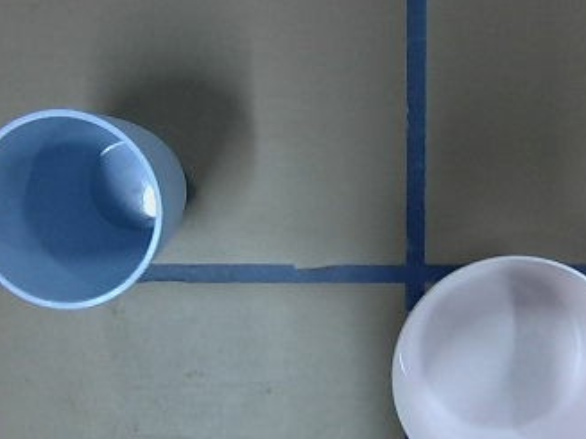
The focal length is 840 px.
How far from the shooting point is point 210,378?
0.47 m

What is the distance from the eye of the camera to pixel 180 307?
1.515 feet

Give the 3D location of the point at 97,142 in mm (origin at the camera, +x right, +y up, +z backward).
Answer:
(-99, 39, -439)

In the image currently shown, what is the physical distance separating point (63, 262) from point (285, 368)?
0.13m

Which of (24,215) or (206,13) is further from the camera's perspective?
(206,13)

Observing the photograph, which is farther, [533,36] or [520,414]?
[520,414]

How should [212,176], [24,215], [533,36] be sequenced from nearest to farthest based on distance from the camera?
[24,215], [533,36], [212,176]

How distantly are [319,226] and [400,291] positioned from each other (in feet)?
0.18

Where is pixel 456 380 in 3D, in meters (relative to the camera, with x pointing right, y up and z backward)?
(0.089, -0.088, -0.449)

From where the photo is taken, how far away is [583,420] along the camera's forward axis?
16.71 inches

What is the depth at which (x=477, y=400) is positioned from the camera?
0.45 meters

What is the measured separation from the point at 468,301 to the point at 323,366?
0.287ft

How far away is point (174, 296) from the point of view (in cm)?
46.1

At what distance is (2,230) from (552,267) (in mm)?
257

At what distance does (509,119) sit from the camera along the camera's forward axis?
0.43m

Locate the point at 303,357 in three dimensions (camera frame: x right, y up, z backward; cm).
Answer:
(0.6, -7.6, -46.0)

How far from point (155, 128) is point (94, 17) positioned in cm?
6.3

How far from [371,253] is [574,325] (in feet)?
0.37

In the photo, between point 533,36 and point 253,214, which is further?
point 253,214

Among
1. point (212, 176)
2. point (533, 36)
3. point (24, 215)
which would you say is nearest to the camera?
point (24, 215)

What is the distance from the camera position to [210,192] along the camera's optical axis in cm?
44.9

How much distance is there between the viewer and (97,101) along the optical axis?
446mm

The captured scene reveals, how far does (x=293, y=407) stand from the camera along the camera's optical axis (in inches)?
18.36
